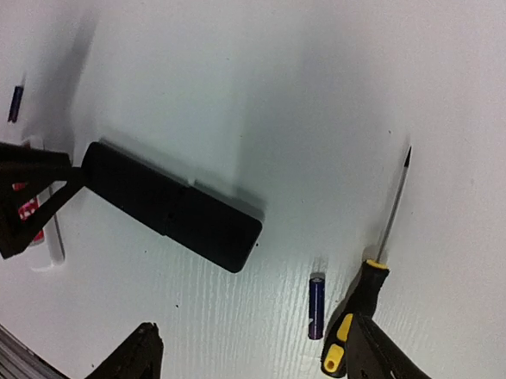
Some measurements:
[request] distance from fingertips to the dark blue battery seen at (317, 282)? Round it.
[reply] 0.10 metres.
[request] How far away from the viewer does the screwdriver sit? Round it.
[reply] 0.16 metres.
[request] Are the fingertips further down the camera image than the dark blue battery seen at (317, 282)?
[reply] Yes.
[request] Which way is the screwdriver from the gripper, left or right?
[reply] Right.
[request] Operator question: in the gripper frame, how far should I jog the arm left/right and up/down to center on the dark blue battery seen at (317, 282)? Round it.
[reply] Right by 0.04 metres; down by 0.05 metres.
